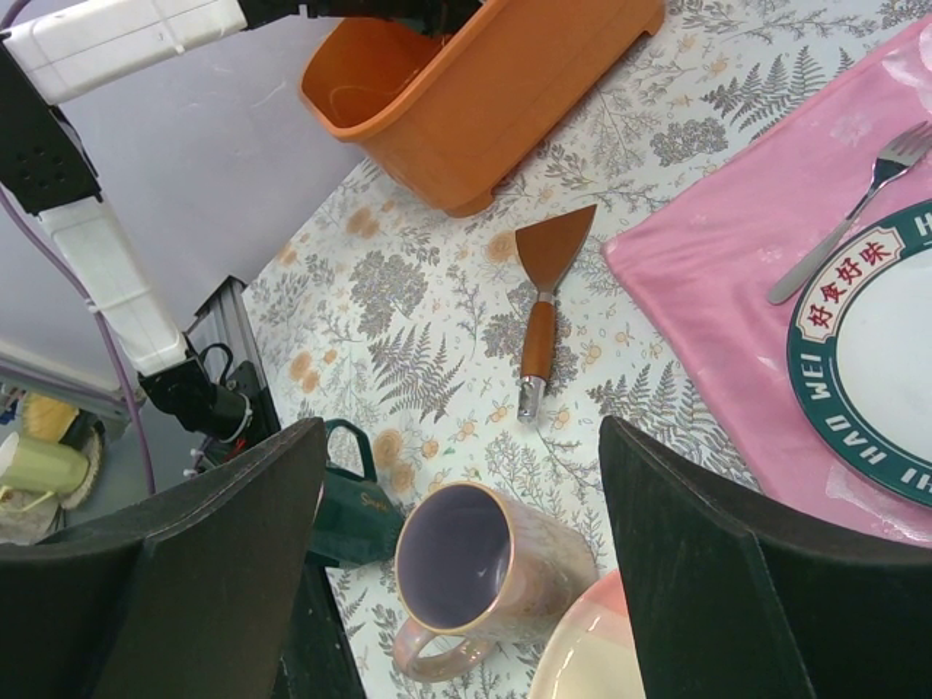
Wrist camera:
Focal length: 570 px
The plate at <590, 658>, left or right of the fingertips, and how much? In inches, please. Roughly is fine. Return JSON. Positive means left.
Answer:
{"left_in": -3}
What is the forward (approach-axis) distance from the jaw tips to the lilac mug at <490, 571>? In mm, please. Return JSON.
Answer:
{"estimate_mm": 59}
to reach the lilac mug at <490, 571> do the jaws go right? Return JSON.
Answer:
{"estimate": true}
